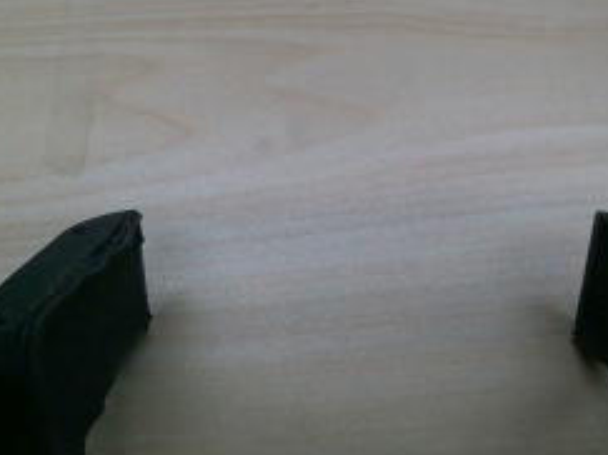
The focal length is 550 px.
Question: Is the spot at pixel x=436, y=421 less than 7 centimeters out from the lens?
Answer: nope

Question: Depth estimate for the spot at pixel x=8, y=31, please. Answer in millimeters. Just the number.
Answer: 143

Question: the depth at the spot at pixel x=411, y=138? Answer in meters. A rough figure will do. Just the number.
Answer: 0.13

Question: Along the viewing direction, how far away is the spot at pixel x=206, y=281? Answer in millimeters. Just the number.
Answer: 115

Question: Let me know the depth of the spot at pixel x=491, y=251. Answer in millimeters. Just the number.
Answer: 115

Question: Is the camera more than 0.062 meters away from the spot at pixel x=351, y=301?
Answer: yep

